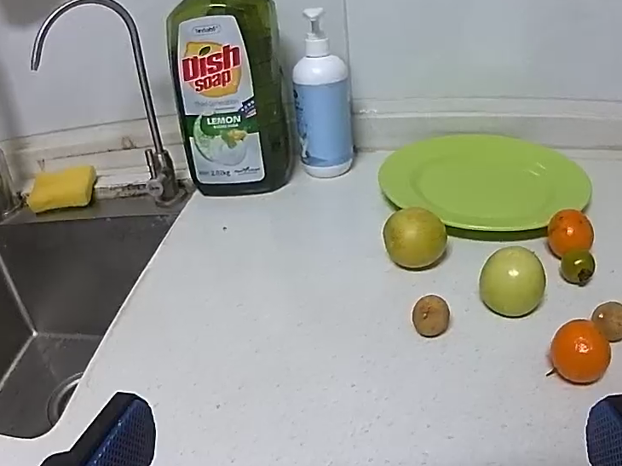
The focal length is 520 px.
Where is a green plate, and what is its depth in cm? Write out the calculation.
Pixel: (483, 183)
Endpoints: (379, 183), (590, 183)
Apparent size = 590 - 379 = 211 px
Actual size ≈ 22.0 cm
Distance from the camera = focal length · actual size / apparent size = 520 · 22.0 / 211 = 54.2 cm
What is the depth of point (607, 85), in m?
0.597
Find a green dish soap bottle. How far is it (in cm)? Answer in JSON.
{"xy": [222, 30], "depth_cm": 45.6}
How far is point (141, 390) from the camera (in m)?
0.322
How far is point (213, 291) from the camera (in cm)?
41.5
